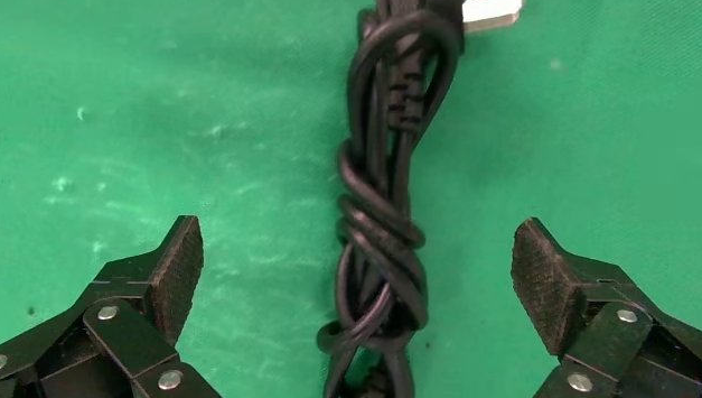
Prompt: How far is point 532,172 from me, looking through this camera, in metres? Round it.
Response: 0.21 metres

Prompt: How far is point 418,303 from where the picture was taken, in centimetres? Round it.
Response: 19 centimetres

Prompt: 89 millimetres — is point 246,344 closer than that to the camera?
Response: no

